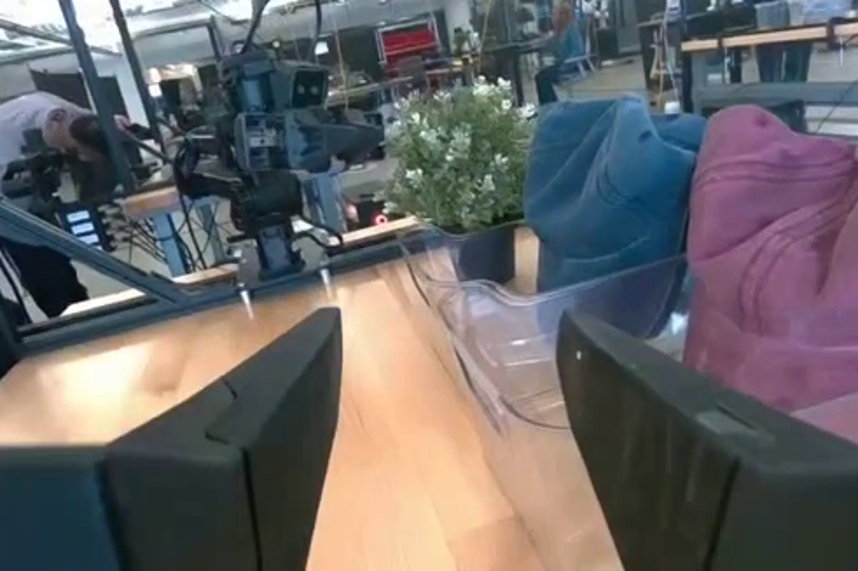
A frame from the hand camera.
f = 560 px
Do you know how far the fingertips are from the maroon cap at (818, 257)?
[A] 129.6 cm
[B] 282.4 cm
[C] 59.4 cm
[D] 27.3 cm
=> [D] 27.3 cm
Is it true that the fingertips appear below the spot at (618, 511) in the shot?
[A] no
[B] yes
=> [A] no
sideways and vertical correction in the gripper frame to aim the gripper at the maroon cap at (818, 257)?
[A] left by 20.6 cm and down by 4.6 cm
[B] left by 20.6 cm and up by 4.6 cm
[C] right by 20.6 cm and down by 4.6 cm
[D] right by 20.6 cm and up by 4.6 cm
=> [C] right by 20.6 cm and down by 4.6 cm
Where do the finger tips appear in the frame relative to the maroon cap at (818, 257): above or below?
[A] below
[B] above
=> [A] below
